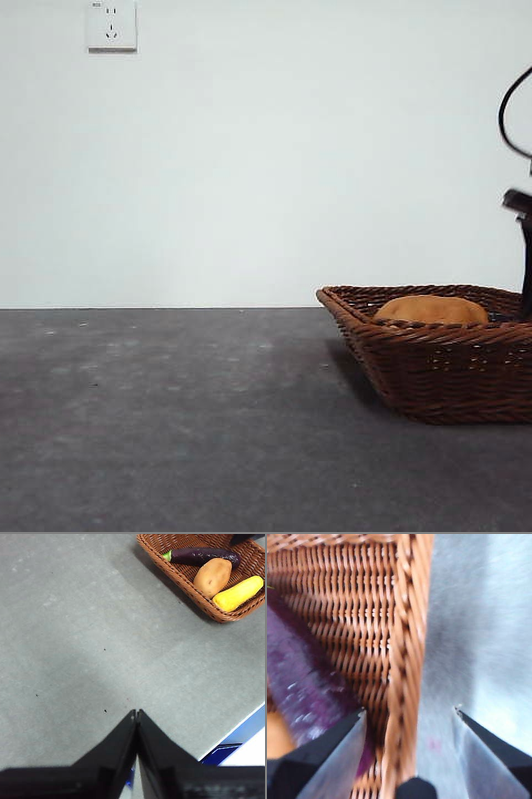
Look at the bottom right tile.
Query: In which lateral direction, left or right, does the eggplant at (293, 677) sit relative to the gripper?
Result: Left
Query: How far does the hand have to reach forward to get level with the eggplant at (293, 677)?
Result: 24 mm
